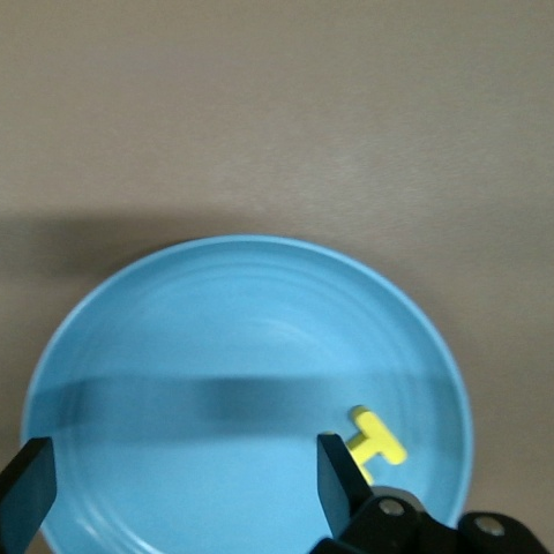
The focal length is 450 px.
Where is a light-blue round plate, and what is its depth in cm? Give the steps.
Pixel: (192, 313)
Endpoints: (27, 394), (466, 394)
Size in the image = 466 - 27 = 439 px
Real size ≈ 18.9 cm
Distance from the camera = focal length × real size / size in the image = 450 × 18.9 / 439 = 19.4 cm
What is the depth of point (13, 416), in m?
0.222
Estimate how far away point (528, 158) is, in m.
0.203
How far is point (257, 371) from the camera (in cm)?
21.2
